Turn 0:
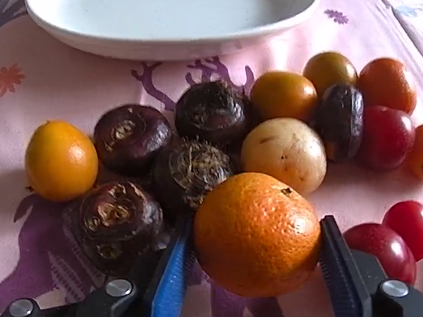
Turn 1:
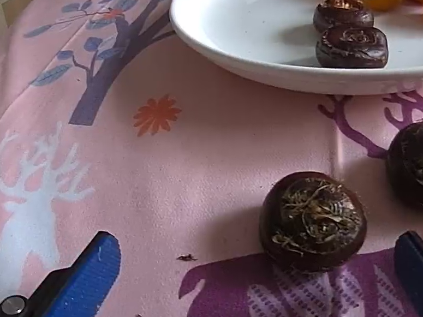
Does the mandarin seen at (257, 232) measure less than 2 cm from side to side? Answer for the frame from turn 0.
No

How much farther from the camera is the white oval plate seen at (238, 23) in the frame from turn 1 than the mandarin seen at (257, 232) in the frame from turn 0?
14.9 cm

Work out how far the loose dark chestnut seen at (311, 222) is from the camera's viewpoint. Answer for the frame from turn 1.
11.6 cm

